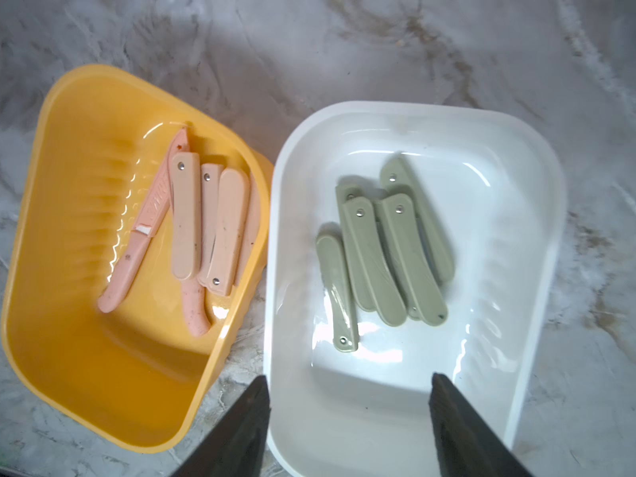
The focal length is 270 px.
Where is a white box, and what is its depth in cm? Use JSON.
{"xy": [512, 206], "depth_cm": 19.6}
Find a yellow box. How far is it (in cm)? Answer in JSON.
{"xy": [78, 351], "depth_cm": 24.2}
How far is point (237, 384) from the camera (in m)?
0.262
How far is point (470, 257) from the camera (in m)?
0.216
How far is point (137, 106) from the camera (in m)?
0.207
